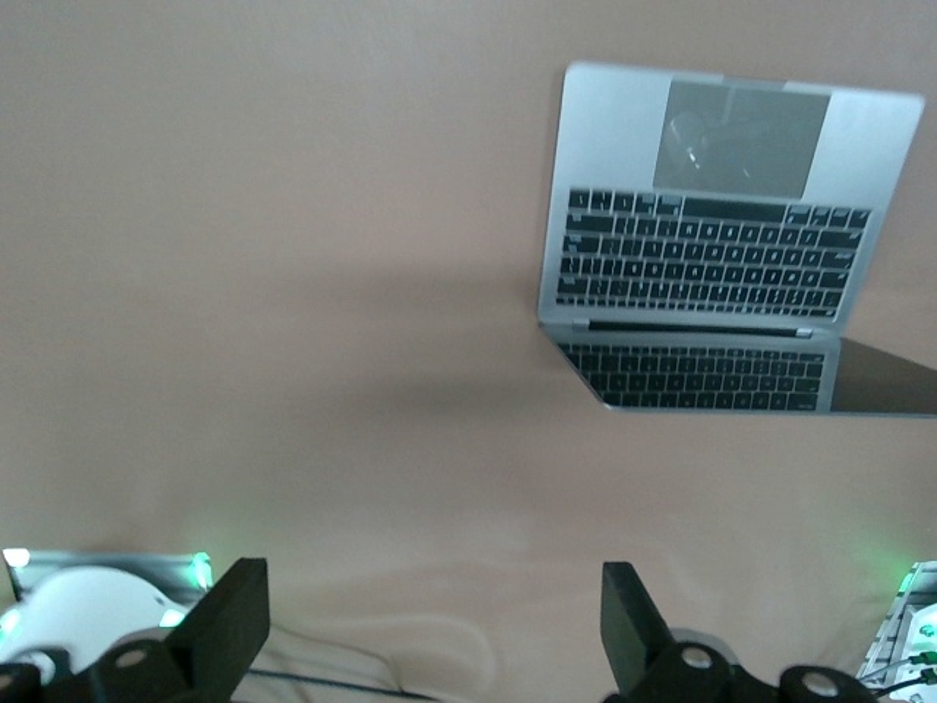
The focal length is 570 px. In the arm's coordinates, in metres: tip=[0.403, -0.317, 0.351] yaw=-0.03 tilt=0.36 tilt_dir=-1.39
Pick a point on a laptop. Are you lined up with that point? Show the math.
Laptop: at (721, 204)
Where the gripper would land: (426, 256)
Offset right in the picture: about 0.251 m
Offset up in the picture: about 0.038 m
Picture right, in the arm's axes = (cos(yaw), sin(yaw)) = (cos(-0.03), sin(-0.03)) = (1.000, -0.030)
Picture up, in the arm's axes = (-sin(yaw), cos(yaw)) = (0.030, 1.000)
Move = offset right * picture right + offset up * picture up = 0.251 * (1.000, -0.030) + 0.038 * (0.030, 1.000) = (0.252, 0.030) m
Goal = tip + move = (0.403, -0.317) + (0.252, 0.030) = (0.655, -0.287) m
Length of the move = sqrt(0.252^2 + 0.030^2) = 0.254 m
Lined up (within 0.02 m)? 0.254 >= 0.02, so no
